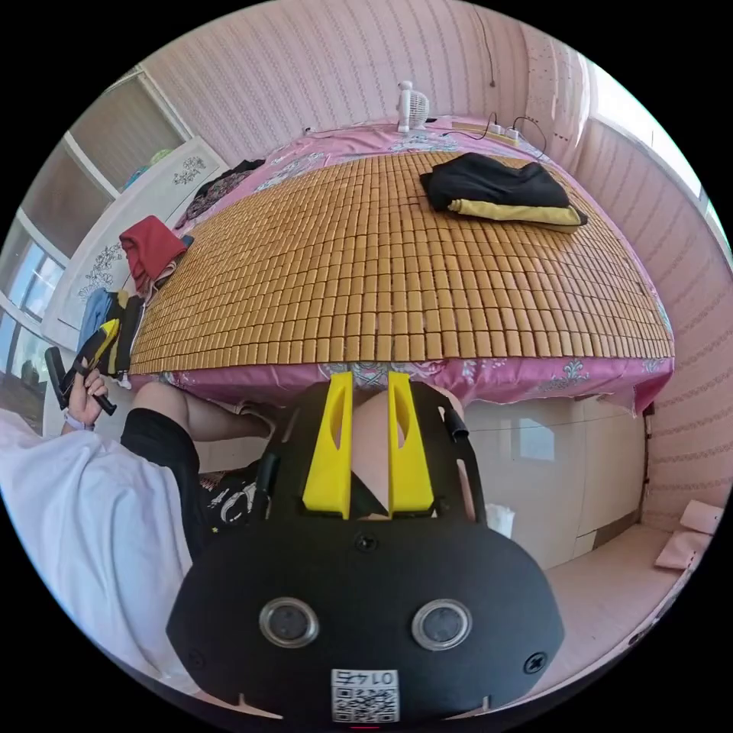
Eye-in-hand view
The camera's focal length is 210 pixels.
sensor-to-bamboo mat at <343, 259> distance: 33.1 centimeters
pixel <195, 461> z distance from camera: 31.4 centimeters
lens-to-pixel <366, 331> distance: 28.0 centimeters
